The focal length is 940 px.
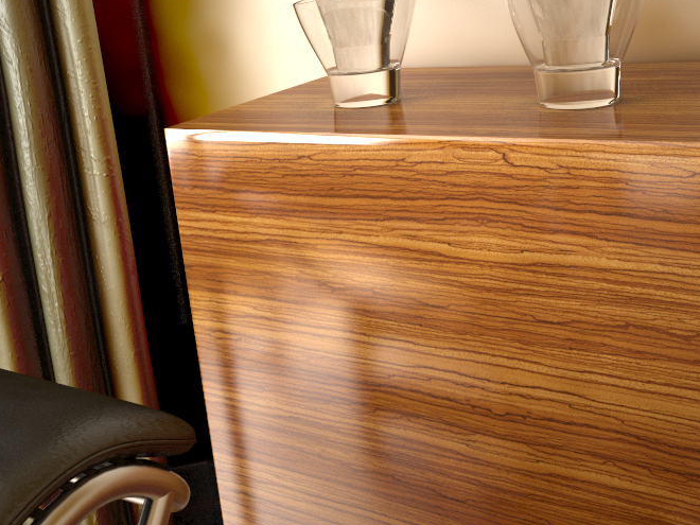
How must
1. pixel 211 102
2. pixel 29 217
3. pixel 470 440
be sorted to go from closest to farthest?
pixel 470 440 → pixel 29 217 → pixel 211 102

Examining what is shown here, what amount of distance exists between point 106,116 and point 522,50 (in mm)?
667

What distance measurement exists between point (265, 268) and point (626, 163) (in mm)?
449

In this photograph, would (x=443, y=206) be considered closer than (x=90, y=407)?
No

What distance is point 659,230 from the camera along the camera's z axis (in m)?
0.83

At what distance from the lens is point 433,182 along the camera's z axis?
3.08 feet

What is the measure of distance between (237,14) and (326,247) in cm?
67

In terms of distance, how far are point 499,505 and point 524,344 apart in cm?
19

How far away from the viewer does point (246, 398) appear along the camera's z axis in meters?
1.19

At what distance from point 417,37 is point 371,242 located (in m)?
0.50

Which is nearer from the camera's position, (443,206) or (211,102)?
(443,206)

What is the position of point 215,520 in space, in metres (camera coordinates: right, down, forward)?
(-0.27, 0.51, 1.94)

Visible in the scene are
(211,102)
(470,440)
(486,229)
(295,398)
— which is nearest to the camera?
(486,229)

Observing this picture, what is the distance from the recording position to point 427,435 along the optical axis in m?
1.05

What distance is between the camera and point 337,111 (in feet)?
3.60

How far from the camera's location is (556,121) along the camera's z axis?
92 cm

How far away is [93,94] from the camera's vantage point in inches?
57.7

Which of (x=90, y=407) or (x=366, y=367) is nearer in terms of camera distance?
(x=90, y=407)

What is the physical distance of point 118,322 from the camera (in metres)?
1.58

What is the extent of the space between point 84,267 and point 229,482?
0.54 m

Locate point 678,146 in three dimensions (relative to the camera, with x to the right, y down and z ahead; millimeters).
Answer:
(279, -98, 797)

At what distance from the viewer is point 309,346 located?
1.10 metres

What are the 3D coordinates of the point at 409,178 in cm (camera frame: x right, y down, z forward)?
(6, -9, 95)
